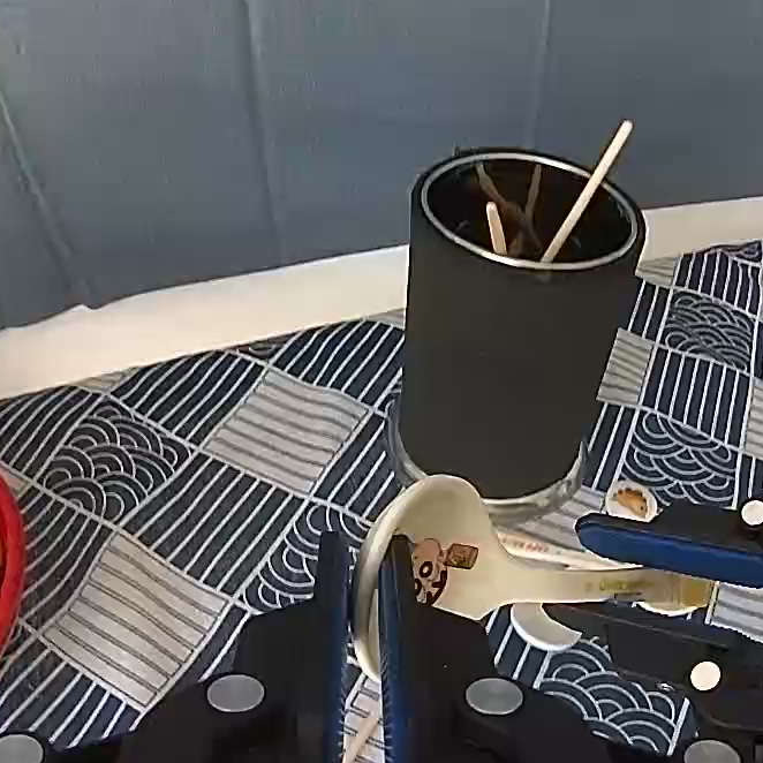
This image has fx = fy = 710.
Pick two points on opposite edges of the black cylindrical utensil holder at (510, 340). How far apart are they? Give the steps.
Actual span ≈ 19.0 cm
Edges: (504, 518), (531, 152)
Span in the image = √((531 − 504)² + (518 − 152)²) = 367 px
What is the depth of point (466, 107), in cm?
46.1
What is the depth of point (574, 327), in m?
0.289
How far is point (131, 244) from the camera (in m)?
0.463
